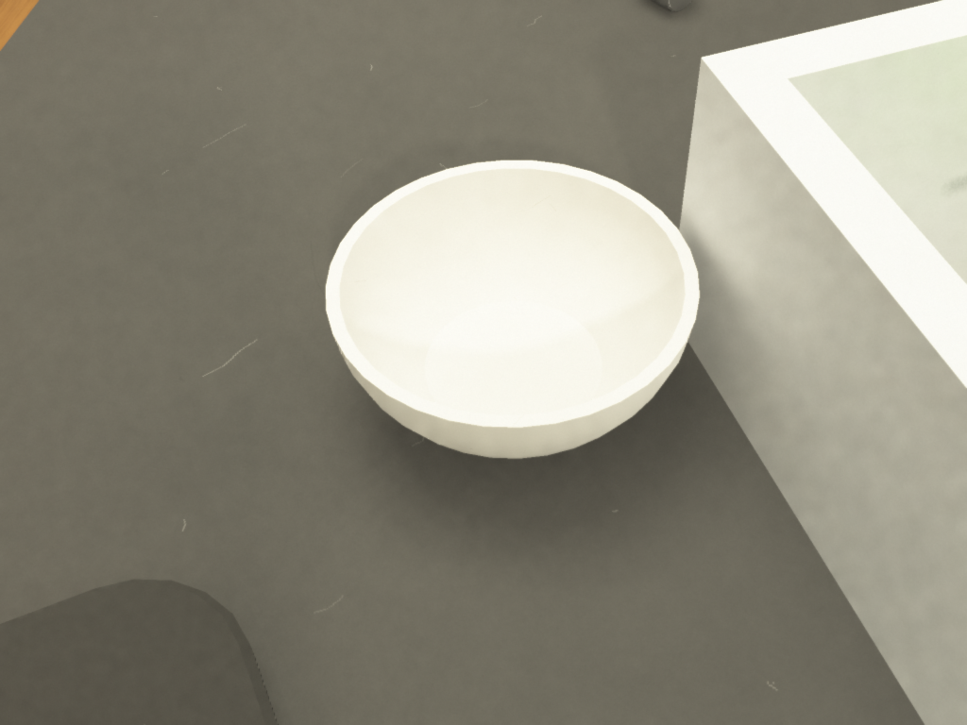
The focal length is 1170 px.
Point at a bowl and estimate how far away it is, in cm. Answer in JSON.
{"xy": [512, 306], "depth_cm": 29.1}
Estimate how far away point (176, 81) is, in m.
0.365
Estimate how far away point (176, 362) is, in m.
0.288
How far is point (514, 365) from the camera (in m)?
0.278
